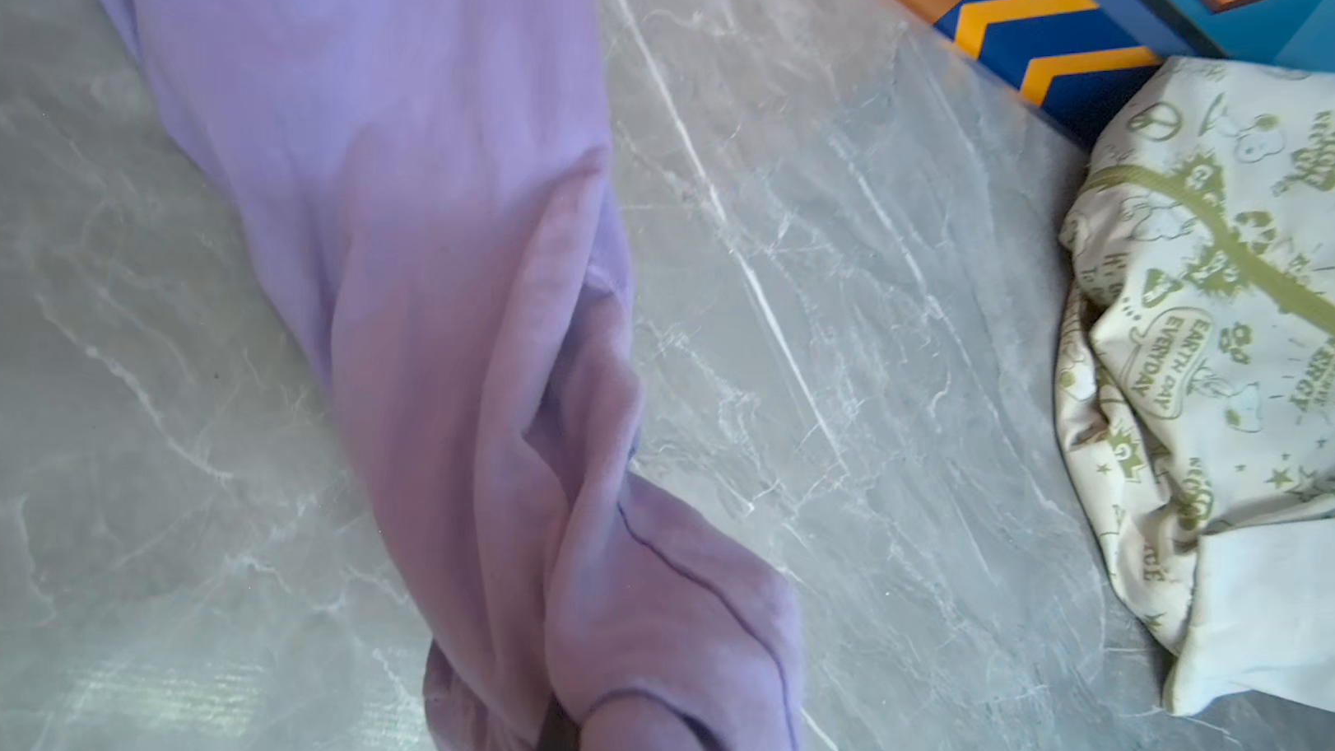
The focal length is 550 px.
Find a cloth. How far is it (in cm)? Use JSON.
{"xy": [1231, 224], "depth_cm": 38.6}
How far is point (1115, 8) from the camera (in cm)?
41.0
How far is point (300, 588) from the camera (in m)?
0.203
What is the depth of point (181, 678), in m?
0.186
